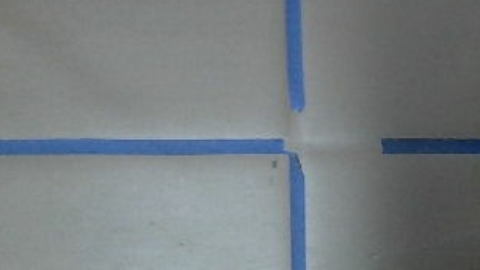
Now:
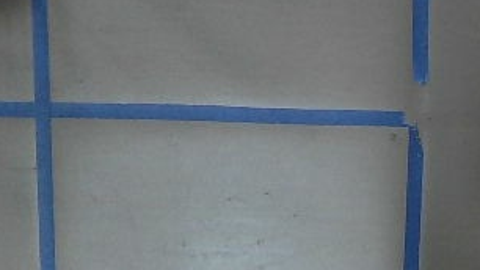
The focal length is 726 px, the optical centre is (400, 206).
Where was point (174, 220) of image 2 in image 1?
[62, 253]
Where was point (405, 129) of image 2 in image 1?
[285, 156]
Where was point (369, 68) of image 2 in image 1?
[247, 97]
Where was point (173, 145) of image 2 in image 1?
[56, 179]
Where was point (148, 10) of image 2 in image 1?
[24, 47]
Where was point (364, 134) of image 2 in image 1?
[245, 162]
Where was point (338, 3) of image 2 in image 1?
[212, 35]
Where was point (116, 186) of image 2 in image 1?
[2, 221]
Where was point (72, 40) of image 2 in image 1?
out of view
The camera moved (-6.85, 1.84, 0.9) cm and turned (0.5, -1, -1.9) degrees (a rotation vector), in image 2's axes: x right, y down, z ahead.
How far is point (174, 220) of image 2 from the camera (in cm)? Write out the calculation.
Same point in image 1: (62, 253)
Lens distortion: small
Without the rotation = (62, 253) rotated by (-0.5, 1, 1.9) degrees = (76, 248)
Disparity in x = 76 − 174 = -98 px
Pixels from centre = 76 − 400 = -324 px
Depth = (focal length × move right − pixels from centre × move ahead) / disparity = (726 × (-6.85) − (-324) × 0.9) / (-98) = (-4973.1 − (-291.6)) / (-98) = -4681.5 / (-98) = 47.8 cm
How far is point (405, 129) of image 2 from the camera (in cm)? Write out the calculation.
Same point in image 1: (285, 156)
Lens distortion: small
Without the rotation = (285, 156) rotated by (-0.5, 1, 1.9) degrees = (300, 159)
Disparity in x = 300 − 405 = -105 px
Pixels from centre = 300 − 400 = -100 px
Depth = (focal length × move right − pixels from centre × move ahead) / disparity = (726 × (-6.85) − (-100) × 0.9) / (-105) = (-4973.1 − (-90)) / (-105) = -4883.1 / (-105) = 46.5 cm
